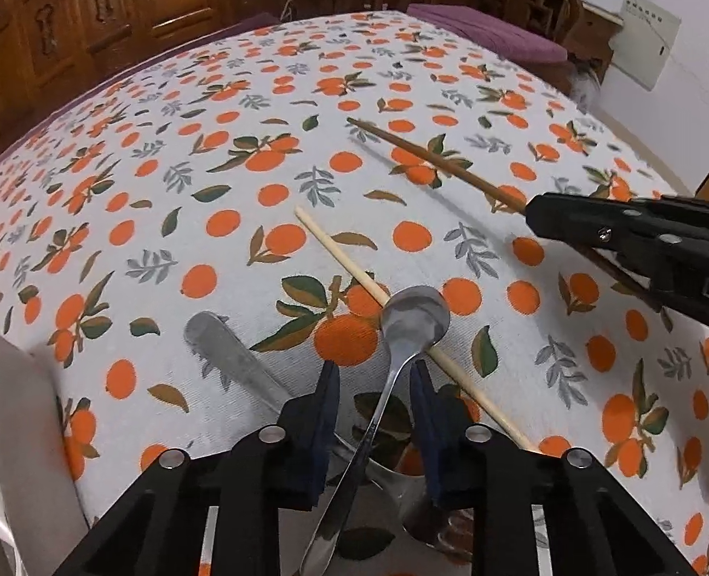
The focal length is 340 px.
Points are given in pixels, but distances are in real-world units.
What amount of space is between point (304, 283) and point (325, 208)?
5.1cm

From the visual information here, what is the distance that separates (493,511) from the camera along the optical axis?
0.050 meters

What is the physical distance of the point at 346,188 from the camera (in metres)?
0.199

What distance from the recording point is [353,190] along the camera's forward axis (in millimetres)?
197

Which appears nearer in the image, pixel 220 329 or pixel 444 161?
pixel 220 329

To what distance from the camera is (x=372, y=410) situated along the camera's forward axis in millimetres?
132

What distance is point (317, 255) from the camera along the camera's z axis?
0.172m

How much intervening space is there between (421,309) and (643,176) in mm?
287

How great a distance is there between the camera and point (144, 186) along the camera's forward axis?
0.687 feet

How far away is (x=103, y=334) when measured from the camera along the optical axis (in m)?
0.148

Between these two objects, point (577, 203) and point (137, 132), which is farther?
point (137, 132)

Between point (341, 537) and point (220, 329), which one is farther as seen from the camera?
point (220, 329)

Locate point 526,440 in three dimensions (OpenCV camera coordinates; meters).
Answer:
(0.073, 0.066, 0.120)

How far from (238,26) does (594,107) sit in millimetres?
1564

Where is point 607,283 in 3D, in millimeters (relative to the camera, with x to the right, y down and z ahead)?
(152, -2, 161)

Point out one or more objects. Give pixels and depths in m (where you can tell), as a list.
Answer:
- pale chopstick (341,259): 0.169 m
- knife (223,347): 0.144 m
- metal holder (10,407)
- tablecloth (212,177): 0.208 m
- spoon (413,318): 0.142 m

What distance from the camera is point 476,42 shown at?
2.085ft

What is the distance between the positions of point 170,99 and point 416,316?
0.352 metres
